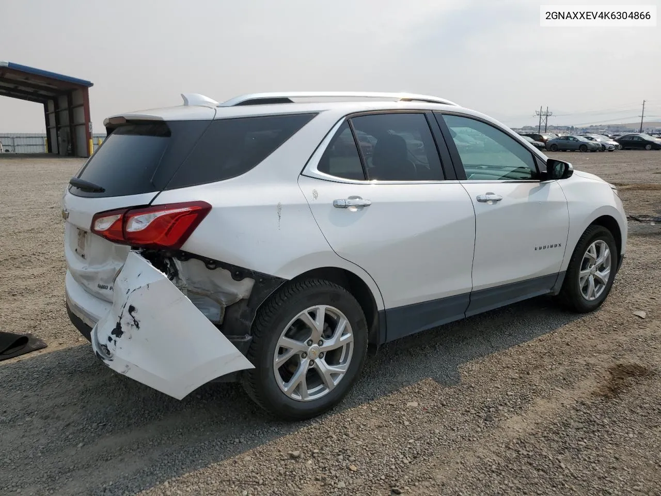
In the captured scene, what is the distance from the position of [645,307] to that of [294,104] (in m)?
3.74

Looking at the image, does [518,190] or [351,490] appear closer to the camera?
[351,490]

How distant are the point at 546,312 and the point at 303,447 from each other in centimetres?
292

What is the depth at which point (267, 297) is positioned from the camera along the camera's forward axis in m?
2.79

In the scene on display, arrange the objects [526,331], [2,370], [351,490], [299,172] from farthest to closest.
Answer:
[526,331] > [2,370] > [299,172] > [351,490]

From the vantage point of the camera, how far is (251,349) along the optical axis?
278 cm

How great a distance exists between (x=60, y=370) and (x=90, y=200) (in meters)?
1.45

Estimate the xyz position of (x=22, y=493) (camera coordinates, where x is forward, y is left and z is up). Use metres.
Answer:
(2.51, 1.42, -1.13)

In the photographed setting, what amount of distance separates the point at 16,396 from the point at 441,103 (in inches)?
135

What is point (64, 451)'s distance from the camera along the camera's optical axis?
2.82 meters

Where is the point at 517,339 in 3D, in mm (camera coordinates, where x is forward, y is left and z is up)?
(4254, -1459, -717)

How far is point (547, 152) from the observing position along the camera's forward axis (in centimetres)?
4194

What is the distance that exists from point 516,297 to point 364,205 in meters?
1.75

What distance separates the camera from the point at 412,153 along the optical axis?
11.8 ft

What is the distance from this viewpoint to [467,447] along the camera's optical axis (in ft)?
9.32

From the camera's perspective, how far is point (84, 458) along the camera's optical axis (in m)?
2.76

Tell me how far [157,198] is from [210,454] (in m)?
1.33

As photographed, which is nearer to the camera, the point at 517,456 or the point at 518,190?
the point at 517,456

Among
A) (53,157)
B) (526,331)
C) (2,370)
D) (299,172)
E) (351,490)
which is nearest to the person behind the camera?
(351,490)

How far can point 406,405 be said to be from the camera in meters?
3.28

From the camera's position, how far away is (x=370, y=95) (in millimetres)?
3660

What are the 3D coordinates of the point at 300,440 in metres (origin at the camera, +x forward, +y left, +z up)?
(2.92, 0.16, -1.04)

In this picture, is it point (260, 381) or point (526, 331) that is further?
point (526, 331)
